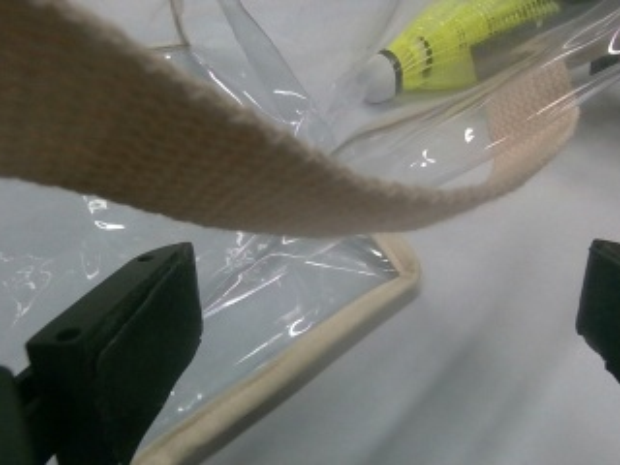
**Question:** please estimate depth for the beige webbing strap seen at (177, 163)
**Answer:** Roughly 4.5cm

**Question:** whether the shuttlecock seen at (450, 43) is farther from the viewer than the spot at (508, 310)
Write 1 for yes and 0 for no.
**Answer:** 1

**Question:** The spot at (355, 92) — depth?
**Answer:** Roughly 28.1cm

